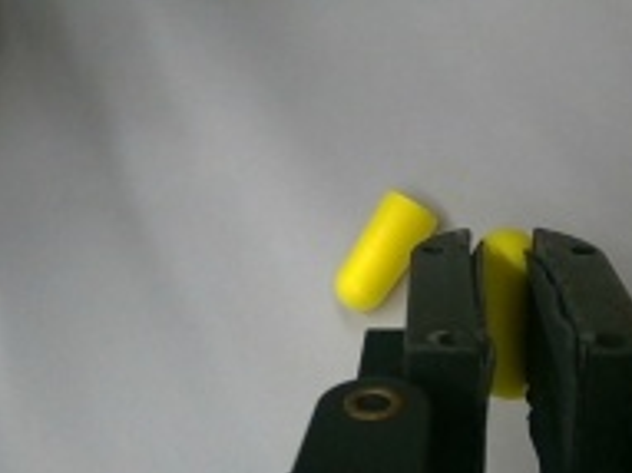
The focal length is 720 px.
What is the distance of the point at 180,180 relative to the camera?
0.616ft

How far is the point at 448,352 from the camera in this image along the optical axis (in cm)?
7.0

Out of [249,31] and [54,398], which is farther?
[249,31]

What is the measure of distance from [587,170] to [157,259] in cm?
10.2

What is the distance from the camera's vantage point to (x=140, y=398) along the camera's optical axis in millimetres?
164

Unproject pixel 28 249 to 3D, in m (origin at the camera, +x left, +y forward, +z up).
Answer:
(0.072, 0.197, -0.003)

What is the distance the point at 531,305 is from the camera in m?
0.088

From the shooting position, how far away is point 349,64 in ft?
0.599

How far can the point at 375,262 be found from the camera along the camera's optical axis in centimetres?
14.2

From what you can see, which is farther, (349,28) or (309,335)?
(349,28)

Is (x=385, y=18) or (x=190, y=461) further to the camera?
(x=385, y=18)

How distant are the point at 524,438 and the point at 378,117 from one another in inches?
3.39

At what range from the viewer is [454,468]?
0.230 feet

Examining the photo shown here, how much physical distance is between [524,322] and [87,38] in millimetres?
181

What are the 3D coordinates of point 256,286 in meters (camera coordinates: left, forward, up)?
(0.012, 0.165, -0.011)

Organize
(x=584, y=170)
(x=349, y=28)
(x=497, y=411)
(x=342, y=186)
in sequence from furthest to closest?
(x=349, y=28), (x=342, y=186), (x=584, y=170), (x=497, y=411)

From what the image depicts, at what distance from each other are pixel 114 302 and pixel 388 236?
7.4 cm

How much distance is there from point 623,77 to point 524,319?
0.085 m

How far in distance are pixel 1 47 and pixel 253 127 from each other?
0.337ft

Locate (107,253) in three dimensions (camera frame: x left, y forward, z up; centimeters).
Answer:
(5.0, 18.7, -0.4)

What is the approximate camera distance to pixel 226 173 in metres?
0.183

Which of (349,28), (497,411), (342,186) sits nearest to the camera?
(497,411)

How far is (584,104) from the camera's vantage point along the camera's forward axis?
151mm
